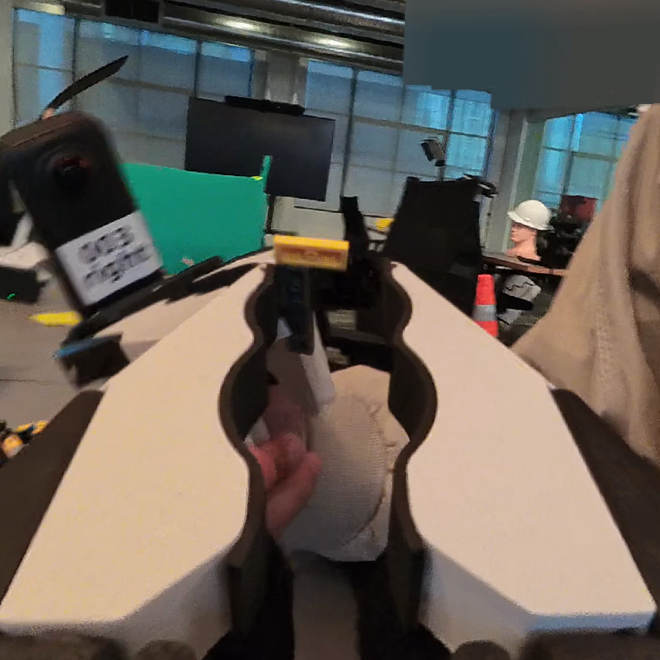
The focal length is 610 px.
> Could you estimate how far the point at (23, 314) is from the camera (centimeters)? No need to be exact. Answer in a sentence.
From where the picture was taken, the point at (23, 314) is about 98 centimeters away.
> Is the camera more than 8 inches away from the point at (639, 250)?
Yes.
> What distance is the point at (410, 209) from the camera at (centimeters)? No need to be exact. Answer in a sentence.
Measured from the camera, the point at (410, 209) is 154 centimeters away.
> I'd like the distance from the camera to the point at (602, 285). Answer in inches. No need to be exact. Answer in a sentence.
The point at (602, 285) is at a depth of 14 inches.
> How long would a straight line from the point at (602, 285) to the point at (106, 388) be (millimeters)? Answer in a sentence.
A string stretched from the point at (602, 285) to the point at (106, 388) would measure 339 millimeters.
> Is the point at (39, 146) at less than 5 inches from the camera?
No.
